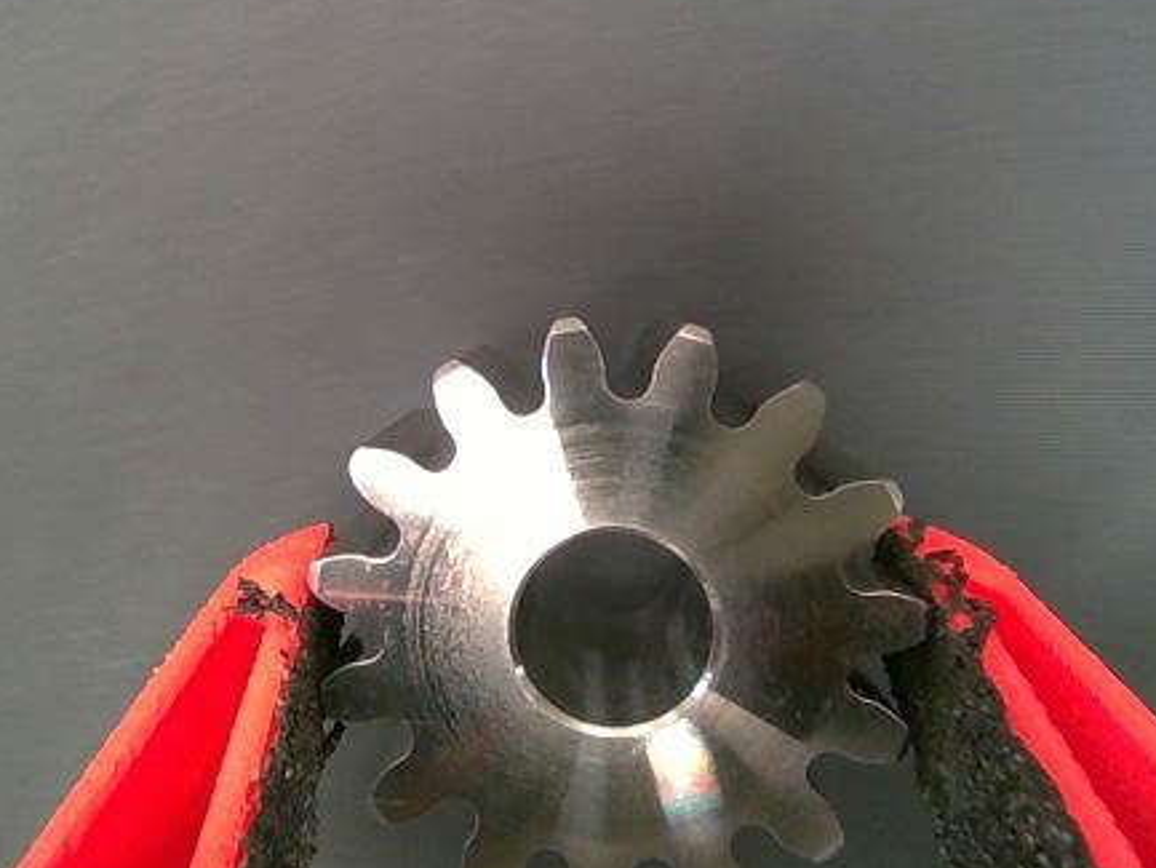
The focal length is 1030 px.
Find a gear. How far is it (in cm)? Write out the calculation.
Pixel: (692, 610)
Opposite edges: (364, 651), (891, 591)
Size in the image = √((891 - 364)² + (651 - 591)²) = 530 px
Actual size ≈ 4.2 cm
Distance = focal length · actual size / size in the image = 1030 · 4.2 / 530 = 8.2 cm
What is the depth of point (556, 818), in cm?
7.9
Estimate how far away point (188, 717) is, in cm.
7.0
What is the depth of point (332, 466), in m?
0.119
